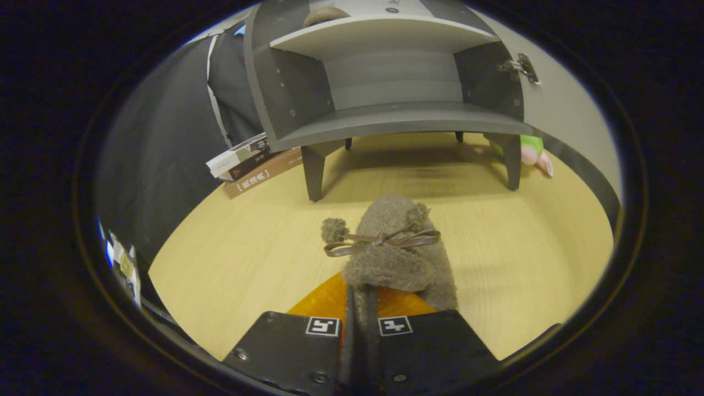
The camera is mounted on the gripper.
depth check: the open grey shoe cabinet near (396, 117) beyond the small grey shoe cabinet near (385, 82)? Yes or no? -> no
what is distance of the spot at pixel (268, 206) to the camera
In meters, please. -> Close to 0.312 m.
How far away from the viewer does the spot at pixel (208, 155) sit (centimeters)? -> I'd say 63.3 cm.
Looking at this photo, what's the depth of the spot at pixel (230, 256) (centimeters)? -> 21.5 cm, roughly.
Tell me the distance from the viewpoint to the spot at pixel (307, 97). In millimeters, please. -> 254 mm, roughly.
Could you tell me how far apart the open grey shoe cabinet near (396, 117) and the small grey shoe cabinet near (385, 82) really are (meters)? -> The distance is about 0.265 m.
